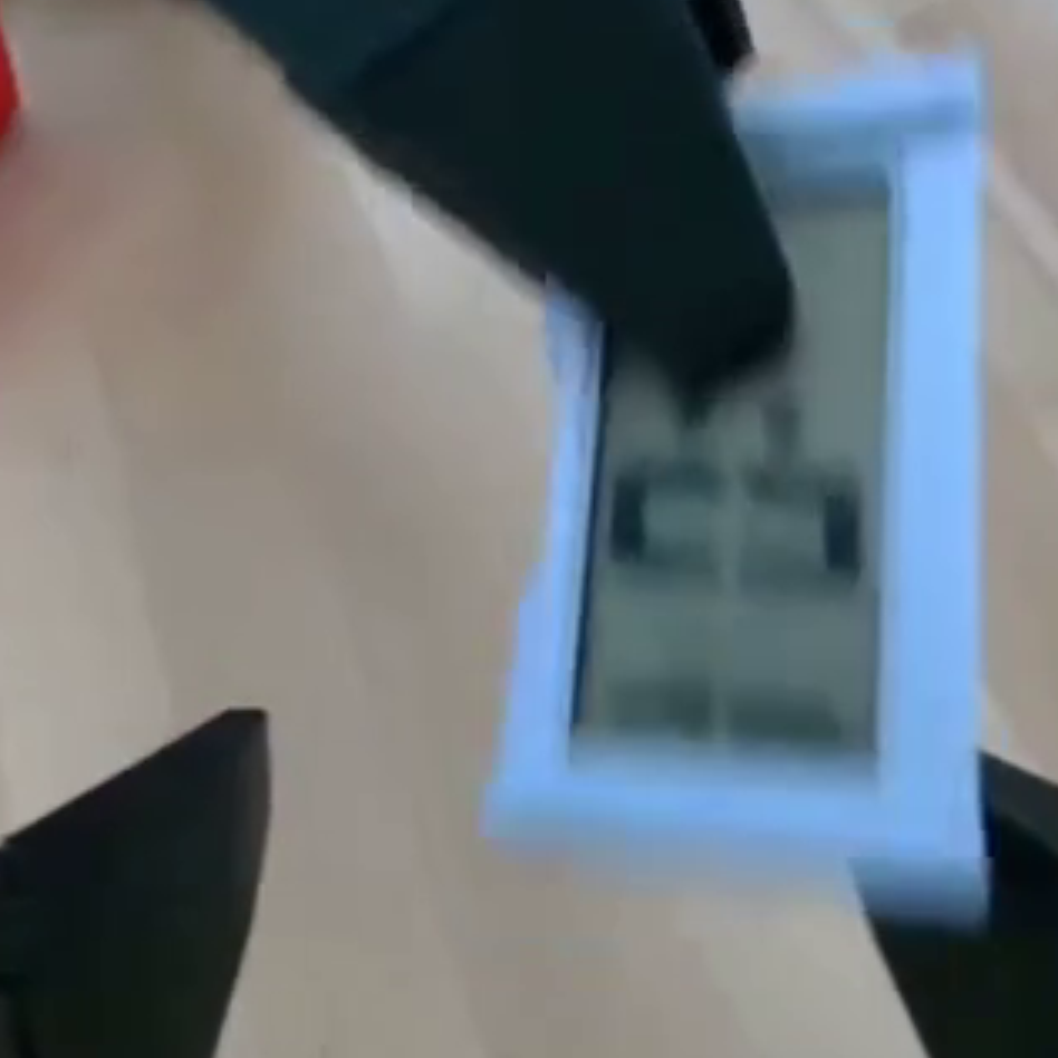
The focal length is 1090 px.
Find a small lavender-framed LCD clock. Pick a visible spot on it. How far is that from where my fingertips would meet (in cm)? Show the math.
Where the fingertips would meet: pixel (568, 759), depth ~ 10.9 cm
Small lavender-framed LCD clock: pixel (744, 671), depth ~ 8.8 cm
Forward = object depth - fingertip depth = 8.8 - 10.9 = -2.1 cm
Right of the fingertips ~ 1.2 cm
Down from the fingertips ~ -1.1 cm
Total distance = sqrt(forward**2 + right**2 + down**2) = sqrt((-2.1)**2 + 1.2**2 + (-1.1)**2) = 2.7 cm
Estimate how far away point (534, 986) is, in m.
0.241
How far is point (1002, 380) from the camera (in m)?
0.299
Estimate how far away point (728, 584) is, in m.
0.090
